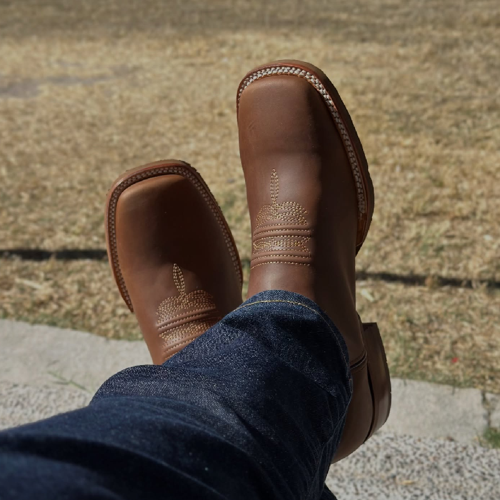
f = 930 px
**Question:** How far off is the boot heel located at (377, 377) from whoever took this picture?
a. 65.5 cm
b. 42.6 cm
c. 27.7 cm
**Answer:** a

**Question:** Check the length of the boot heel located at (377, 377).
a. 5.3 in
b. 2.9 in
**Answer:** b

